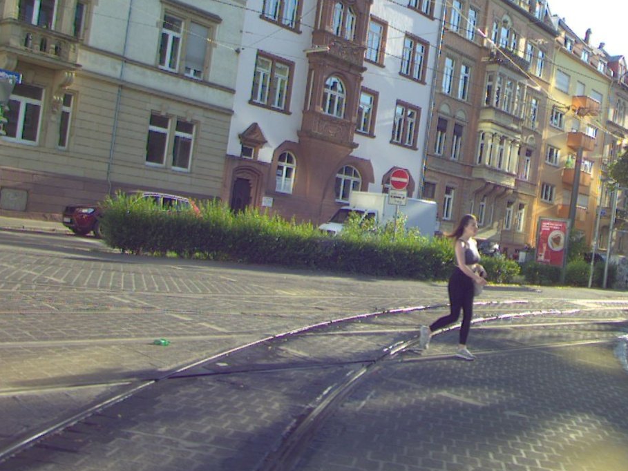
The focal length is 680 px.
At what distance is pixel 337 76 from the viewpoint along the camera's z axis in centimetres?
3438

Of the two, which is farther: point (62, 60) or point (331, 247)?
point (62, 60)

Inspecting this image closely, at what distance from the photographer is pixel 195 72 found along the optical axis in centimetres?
3007

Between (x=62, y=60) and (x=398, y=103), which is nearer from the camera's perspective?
(x=62, y=60)

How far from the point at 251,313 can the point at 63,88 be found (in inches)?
712

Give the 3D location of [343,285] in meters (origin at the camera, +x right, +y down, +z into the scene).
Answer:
(0.76, 1.19, 16.95)

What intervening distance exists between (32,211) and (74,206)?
3742 mm

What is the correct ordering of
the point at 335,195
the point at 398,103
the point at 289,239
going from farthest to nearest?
the point at 398,103 > the point at 335,195 > the point at 289,239

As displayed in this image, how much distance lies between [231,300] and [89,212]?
40.0 feet

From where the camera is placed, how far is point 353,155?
36.7 m

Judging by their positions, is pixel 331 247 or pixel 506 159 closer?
pixel 331 247

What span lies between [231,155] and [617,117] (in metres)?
42.4

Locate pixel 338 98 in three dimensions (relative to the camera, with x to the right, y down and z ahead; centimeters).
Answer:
(135, -676, 3486)

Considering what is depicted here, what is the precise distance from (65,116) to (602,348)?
2471cm

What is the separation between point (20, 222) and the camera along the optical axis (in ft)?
81.0

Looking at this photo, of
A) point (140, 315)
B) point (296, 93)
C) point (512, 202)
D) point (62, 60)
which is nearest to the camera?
point (140, 315)

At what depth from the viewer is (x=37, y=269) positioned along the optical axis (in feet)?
40.6

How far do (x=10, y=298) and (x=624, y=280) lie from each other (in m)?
27.6

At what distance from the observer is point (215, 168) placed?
31.0 metres

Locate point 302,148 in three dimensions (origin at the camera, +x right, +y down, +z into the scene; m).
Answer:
(-0.47, -4.17, 34.03)

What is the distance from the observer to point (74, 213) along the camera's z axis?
2256cm

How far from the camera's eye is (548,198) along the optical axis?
171ft

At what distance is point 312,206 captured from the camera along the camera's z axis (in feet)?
115
